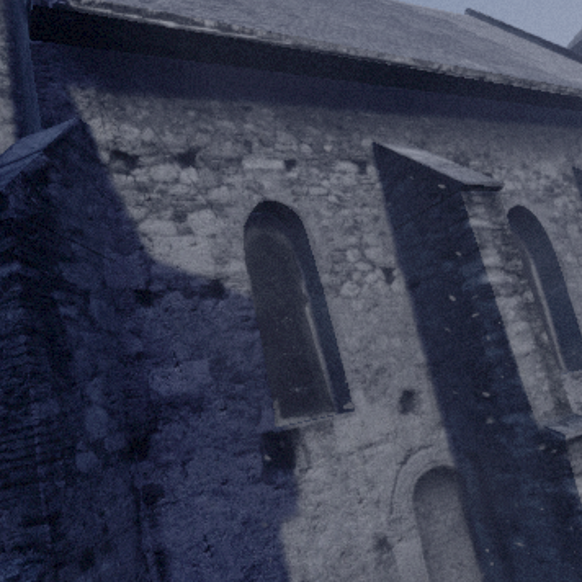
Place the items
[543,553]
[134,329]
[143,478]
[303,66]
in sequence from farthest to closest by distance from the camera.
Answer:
[303,66] → [543,553] → [134,329] → [143,478]

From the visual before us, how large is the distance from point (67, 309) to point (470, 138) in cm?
663

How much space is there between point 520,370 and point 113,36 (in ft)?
18.2

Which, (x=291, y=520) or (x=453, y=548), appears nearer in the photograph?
(x=291, y=520)

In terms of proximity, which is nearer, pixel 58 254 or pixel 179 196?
pixel 58 254

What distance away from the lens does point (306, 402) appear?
20.0 ft

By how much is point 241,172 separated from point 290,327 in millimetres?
1919

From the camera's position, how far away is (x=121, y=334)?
503 centimetres

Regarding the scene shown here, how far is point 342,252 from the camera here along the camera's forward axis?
6553mm

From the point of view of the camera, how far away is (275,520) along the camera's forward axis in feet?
17.0

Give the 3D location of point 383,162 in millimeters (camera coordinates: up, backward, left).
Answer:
(1691, -7142, -1221)

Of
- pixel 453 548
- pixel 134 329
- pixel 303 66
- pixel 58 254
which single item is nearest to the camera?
pixel 58 254

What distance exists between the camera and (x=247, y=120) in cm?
648

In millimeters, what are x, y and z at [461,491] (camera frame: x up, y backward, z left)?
(-2464, -6334, -2084)

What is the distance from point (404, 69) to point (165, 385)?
5.22 metres

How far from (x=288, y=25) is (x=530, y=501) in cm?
764

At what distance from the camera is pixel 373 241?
22.4ft

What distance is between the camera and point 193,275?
556 centimetres

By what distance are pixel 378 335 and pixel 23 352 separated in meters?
4.09

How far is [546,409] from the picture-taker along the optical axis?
560 centimetres

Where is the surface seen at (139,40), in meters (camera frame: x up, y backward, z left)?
(2.67, -5.72, 1.63)

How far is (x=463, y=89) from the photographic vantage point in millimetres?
8241

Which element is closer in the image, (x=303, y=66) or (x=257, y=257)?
(x=257, y=257)
